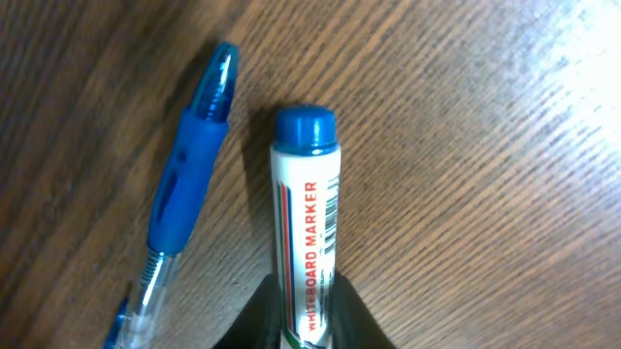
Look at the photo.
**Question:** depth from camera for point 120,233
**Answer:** 9.8 centimetres

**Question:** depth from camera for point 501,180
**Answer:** 7.9 centimetres

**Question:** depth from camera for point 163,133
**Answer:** 8.3 centimetres

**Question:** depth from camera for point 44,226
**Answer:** 10.0 centimetres

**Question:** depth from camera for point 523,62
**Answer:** 6.8 centimetres

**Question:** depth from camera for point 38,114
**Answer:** 8.5 centimetres

